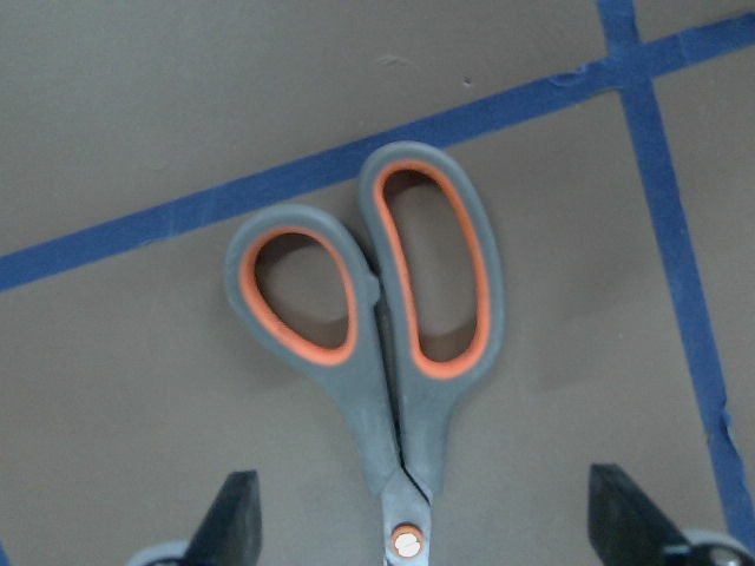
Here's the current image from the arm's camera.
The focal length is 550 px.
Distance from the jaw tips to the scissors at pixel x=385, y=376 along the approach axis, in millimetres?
8 millimetres
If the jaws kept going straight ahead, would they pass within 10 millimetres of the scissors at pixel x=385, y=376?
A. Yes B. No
B.
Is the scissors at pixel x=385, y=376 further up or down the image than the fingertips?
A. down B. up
B.
